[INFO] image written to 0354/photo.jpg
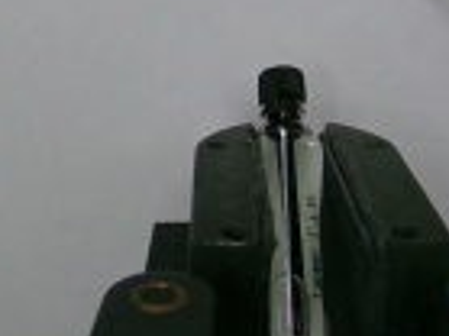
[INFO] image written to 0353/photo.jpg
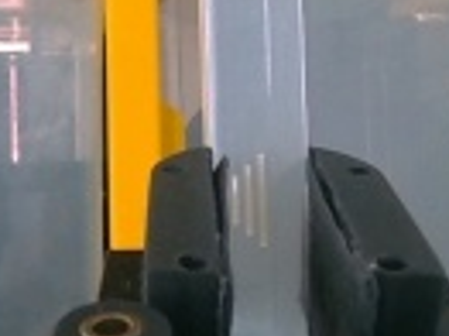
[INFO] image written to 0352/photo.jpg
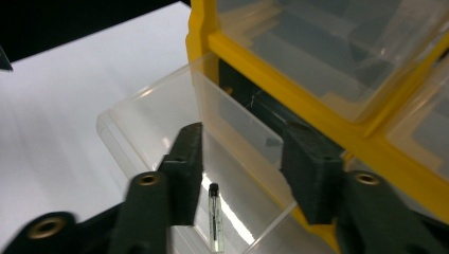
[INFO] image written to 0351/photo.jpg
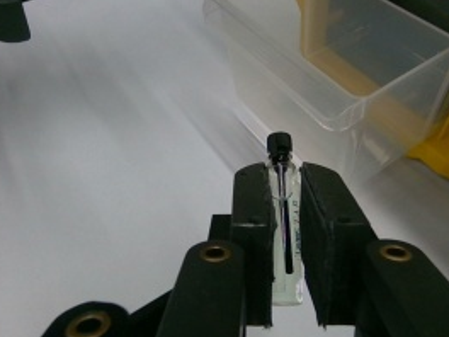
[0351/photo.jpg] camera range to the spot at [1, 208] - 272mm.
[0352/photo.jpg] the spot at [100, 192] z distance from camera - 221mm.
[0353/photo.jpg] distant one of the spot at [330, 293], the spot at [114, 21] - The spot at [114, 21].
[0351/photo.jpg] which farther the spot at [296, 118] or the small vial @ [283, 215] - The spot at [296, 118].
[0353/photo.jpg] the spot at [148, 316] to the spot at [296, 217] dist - 28mm.
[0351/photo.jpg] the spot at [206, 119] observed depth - 295mm.
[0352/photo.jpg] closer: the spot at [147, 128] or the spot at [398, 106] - The spot at [398, 106].
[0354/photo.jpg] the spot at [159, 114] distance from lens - 133mm.
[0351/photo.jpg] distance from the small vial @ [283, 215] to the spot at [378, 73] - 187mm.
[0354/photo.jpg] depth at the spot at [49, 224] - 128mm.
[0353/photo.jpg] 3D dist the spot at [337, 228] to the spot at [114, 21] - 97mm.
